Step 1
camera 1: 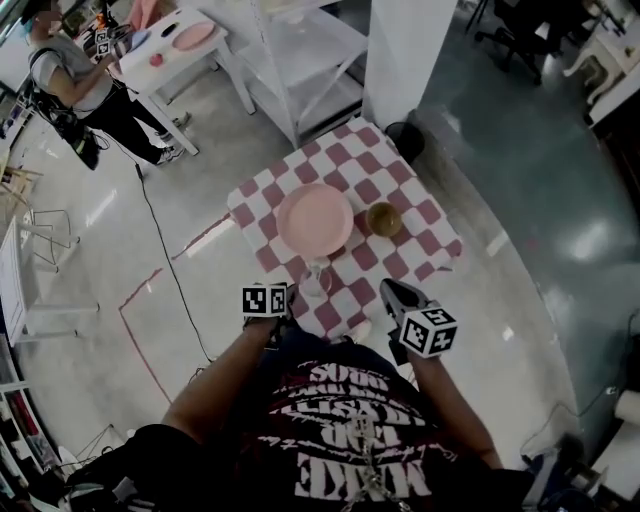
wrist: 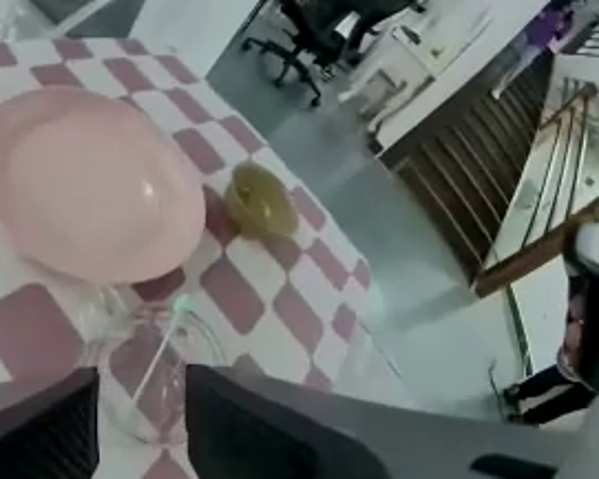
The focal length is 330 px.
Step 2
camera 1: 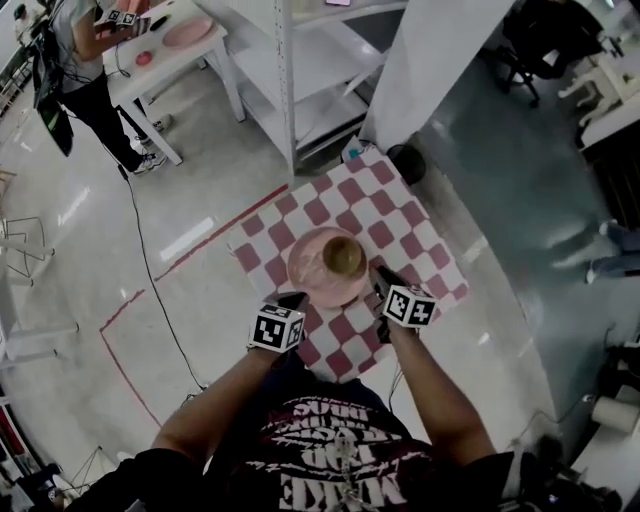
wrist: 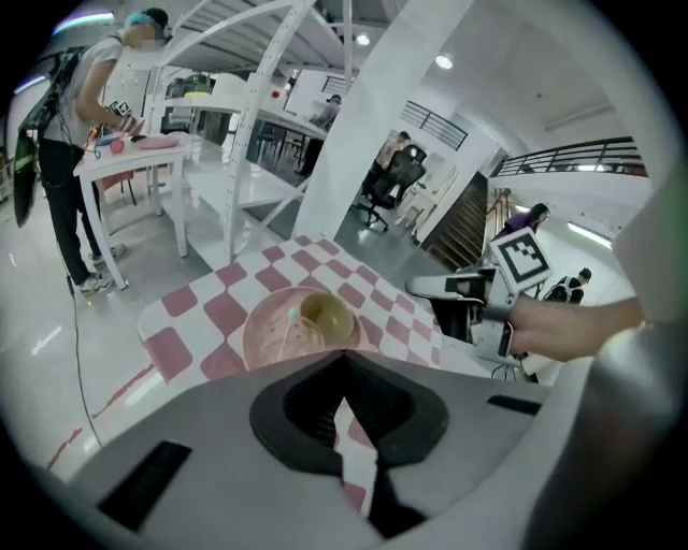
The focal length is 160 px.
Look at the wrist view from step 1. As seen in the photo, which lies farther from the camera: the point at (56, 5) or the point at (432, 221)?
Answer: point at (432, 221)
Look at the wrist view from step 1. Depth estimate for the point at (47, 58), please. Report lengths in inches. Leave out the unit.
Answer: 12.5
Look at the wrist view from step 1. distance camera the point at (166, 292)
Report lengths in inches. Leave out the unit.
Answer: 12.0
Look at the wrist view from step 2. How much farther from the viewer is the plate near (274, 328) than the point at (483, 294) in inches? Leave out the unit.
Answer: 5.5
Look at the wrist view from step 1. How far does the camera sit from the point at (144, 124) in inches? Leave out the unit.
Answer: 14.0
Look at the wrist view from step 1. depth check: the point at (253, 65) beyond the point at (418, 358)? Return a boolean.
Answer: true
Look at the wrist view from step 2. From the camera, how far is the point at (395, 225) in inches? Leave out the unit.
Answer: 109.8
